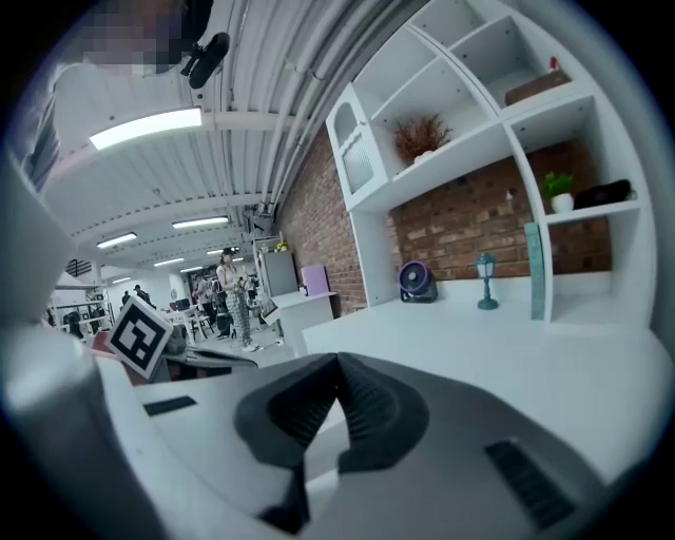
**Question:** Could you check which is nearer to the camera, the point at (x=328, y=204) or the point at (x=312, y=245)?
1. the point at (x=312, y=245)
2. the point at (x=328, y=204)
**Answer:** 2

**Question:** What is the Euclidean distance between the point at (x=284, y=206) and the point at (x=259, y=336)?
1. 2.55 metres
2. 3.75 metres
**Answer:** 1

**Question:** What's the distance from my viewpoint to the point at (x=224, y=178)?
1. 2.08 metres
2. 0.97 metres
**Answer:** 1

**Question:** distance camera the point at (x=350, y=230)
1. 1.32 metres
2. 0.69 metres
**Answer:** 1

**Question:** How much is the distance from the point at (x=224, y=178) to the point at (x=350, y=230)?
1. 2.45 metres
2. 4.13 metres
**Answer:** 1

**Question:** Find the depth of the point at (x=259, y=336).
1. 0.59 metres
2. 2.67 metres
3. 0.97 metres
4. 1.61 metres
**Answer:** 2

